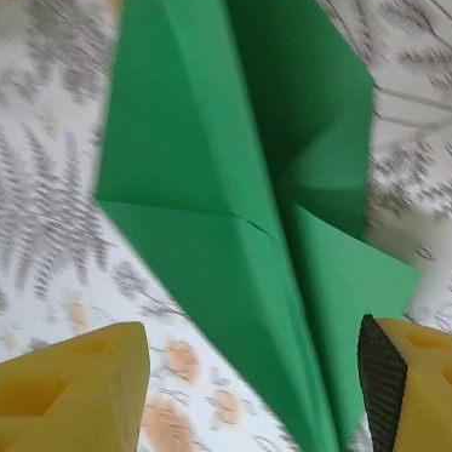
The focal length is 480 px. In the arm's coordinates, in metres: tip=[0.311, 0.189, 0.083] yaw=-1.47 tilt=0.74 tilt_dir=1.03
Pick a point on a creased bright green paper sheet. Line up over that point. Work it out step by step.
Creased bright green paper sheet: pixel (232, 182)
Where the gripper would land: (372, 274)
Error right in the picture ≈ -0.051 m
Error up in the picture ≈ 0.026 m
Picture right, in the arm's axes = (cos(yaw), sin(yaw)) = (cos(-1.47), sin(-1.47)) = (0.101, -0.995)
Picture up, in the arm's axes = (-sin(yaw), cos(yaw)) = (0.995, 0.101)
Move = error right × picture right + error up × picture up = -0.051 × (0.101, -0.995) + 0.026 × (0.995, 0.101) = (0.021, 0.053) m
Goal = tip + move = (0.311, 0.189) + (0.021, 0.053) = (0.332, 0.242) m
Distance to move = √(0.021² + 0.053²) = 0.057 m
Lined up before moving (within 0.02 m)? 0.057 ≥ 0.02, so no
